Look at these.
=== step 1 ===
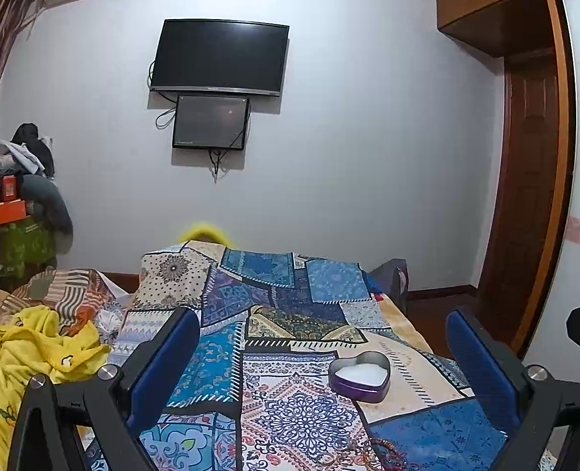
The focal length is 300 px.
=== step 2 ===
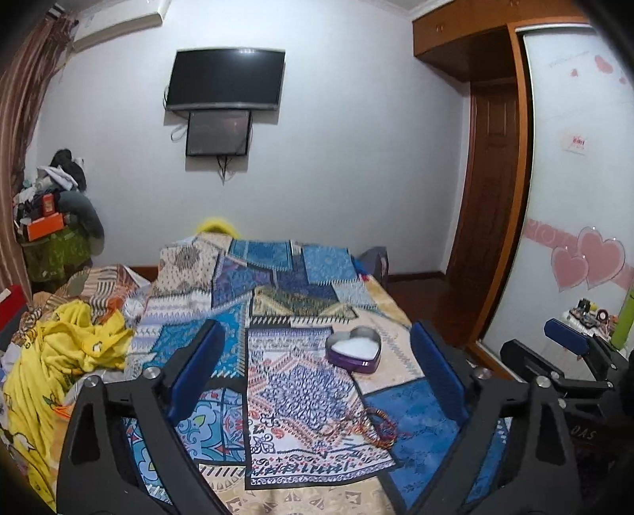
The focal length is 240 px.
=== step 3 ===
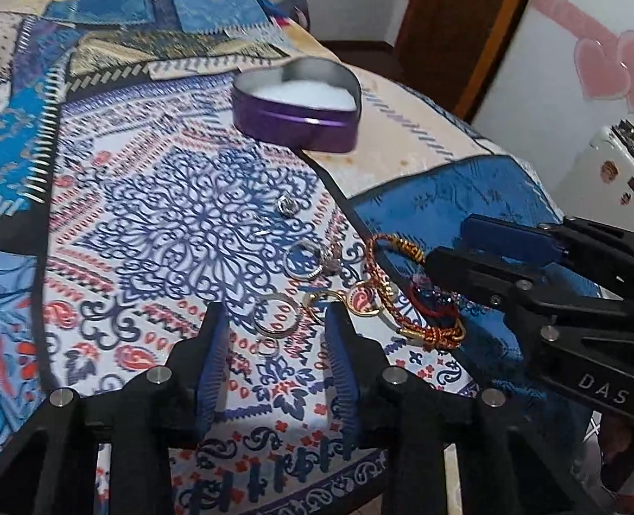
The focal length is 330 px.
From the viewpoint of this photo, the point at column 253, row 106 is 208 millimetres away.
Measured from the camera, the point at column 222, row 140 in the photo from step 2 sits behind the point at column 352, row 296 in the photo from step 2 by 443 millimetres.
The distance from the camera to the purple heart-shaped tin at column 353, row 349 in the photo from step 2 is 403 millimetres.
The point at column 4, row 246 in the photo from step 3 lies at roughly 111 millimetres from the camera.
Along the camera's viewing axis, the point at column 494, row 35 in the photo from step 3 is 849 millimetres out.
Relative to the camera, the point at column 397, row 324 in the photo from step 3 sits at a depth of 153 millimetres.
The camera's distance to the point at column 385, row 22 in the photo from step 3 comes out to 1781 millimetres.
